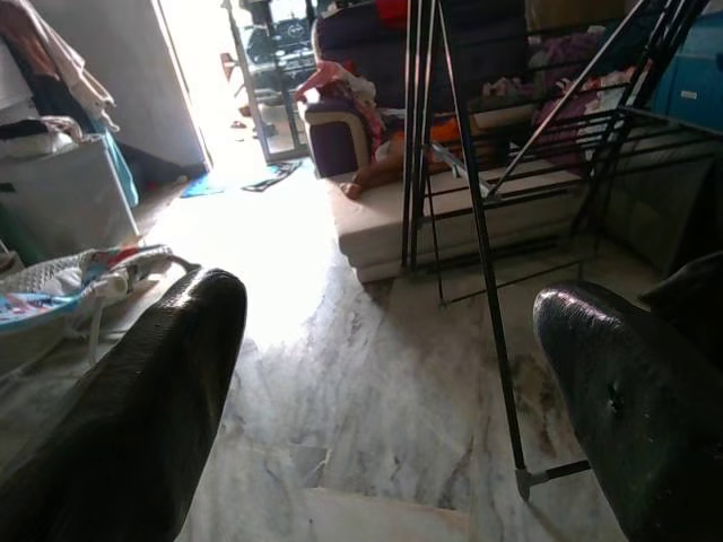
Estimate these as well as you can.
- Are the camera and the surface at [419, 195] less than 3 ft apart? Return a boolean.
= False
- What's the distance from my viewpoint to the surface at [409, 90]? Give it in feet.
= 3.2
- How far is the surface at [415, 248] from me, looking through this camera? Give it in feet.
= 4.4
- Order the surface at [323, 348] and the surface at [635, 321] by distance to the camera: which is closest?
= surface at [635, 321]
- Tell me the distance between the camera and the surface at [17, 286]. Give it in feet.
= 4.3
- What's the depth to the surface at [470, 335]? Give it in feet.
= 4.0
